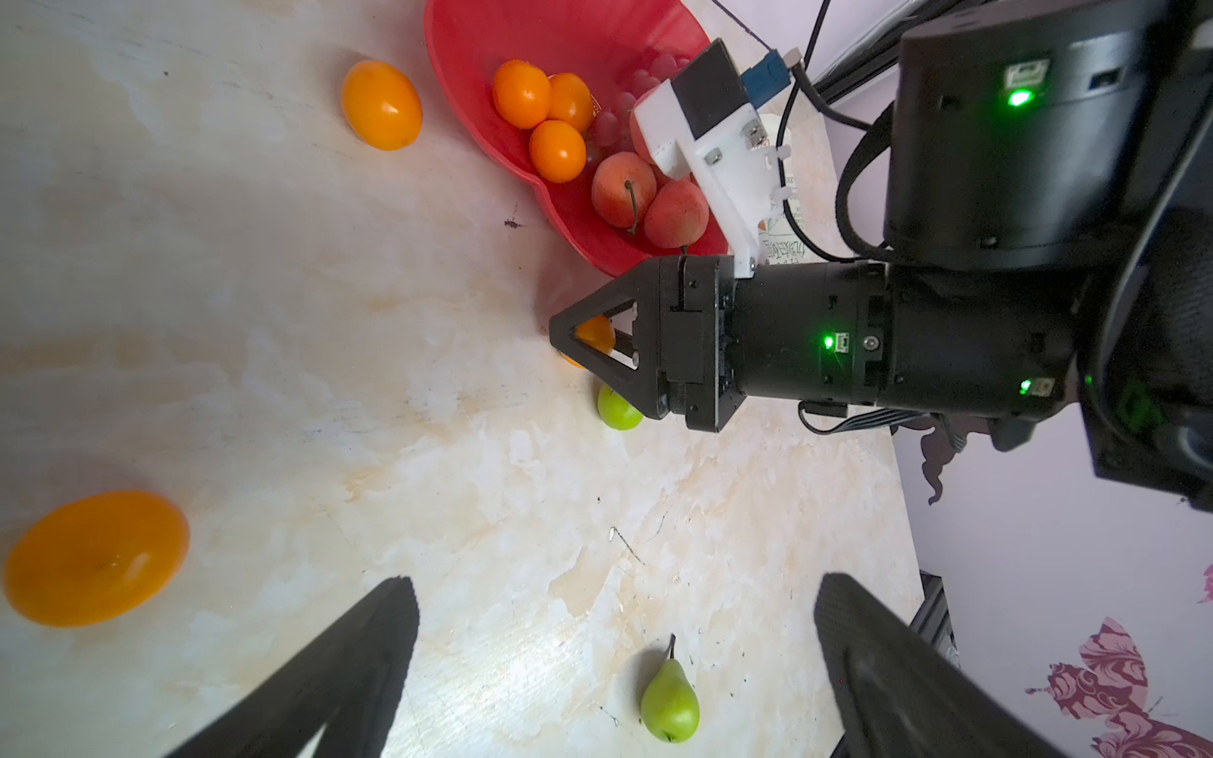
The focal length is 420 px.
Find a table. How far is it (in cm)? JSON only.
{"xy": [263, 330], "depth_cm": 16.3}
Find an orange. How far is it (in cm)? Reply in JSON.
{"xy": [598, 333], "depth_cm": 24.2}
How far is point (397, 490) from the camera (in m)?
0.183
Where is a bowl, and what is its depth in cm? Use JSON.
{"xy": [472, 39], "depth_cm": 22.8}
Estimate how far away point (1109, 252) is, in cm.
12.1
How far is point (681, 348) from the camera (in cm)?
16.5
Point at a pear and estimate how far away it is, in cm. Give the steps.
Pixel: (671, 702)
Edge pixels: (640, 701), (690, 684)
Size in the image = √((690 − 640)² + (701 − 684)²) = 53 px
Actual size ≈ 2.9 cm
Depth = focal length × actual size ÷ size in the image = 420 × 2.9 ÷ 53 = 23.0 cm
